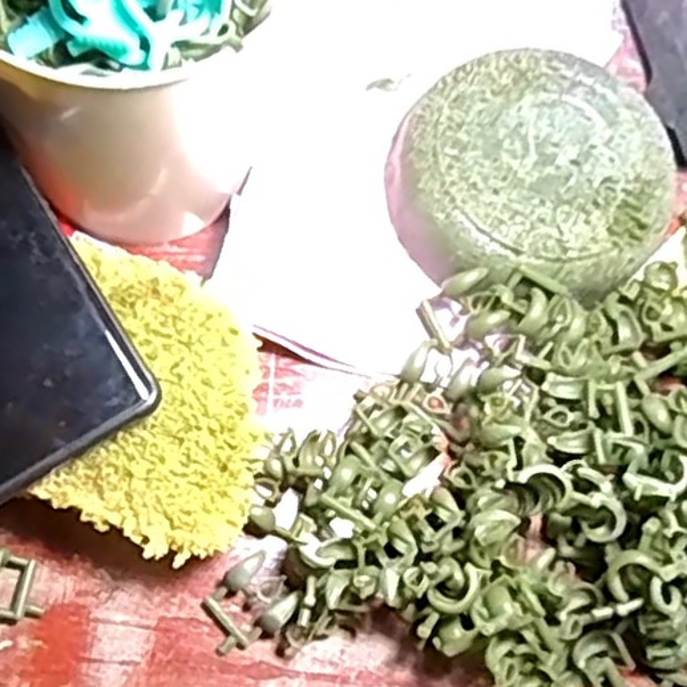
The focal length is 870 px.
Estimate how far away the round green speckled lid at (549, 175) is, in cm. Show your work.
Endpoints: (385, 175), (676, 175)
Real span ≈ 11.4 cm
Apparent span = 676 - 385 = 291 px
Depth = focal length * real span / apparent span = 870 * 11.4 / 291 = 34.1 cm
